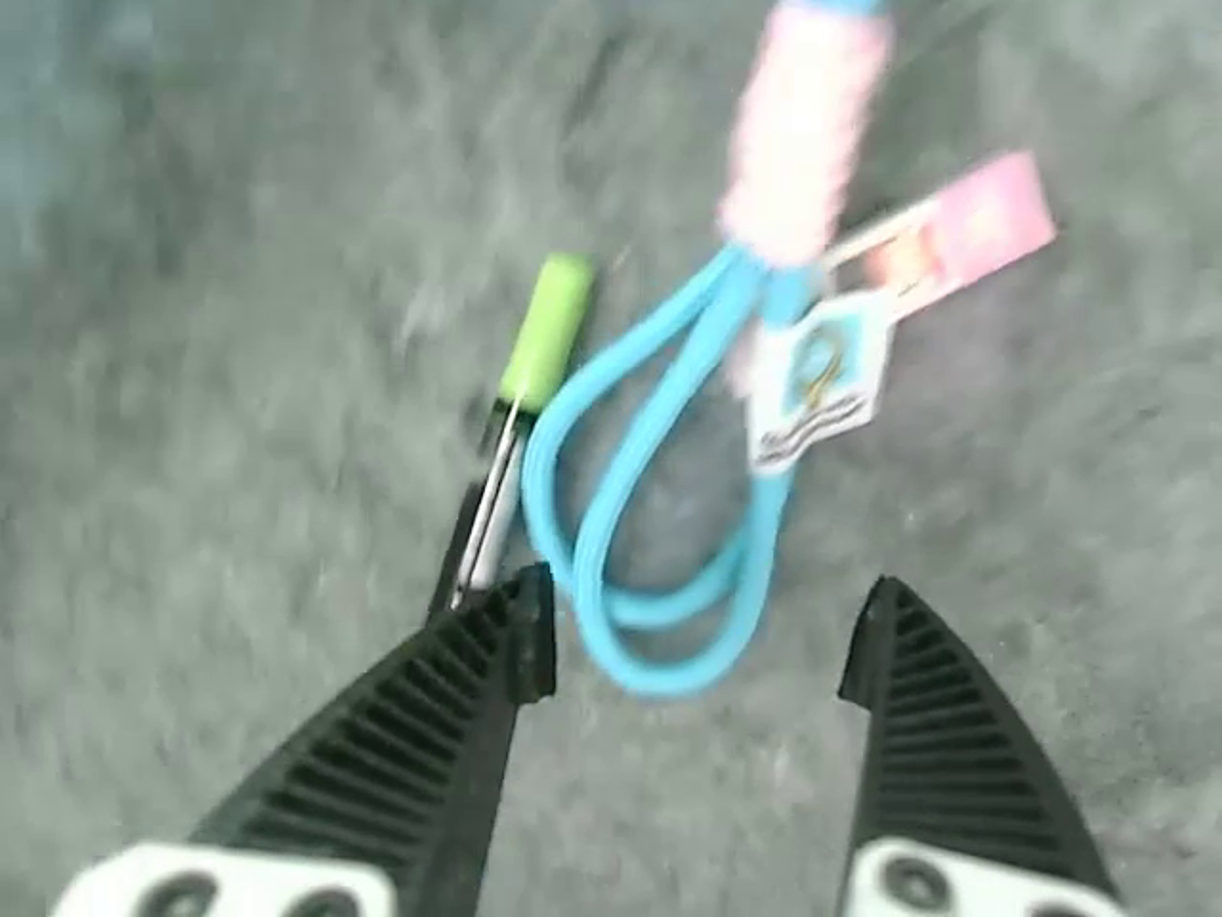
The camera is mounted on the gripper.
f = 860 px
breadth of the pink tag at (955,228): 17 mm
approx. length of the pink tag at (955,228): 32 mm
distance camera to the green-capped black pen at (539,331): 151 mm
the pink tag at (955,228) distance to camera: 152 mm
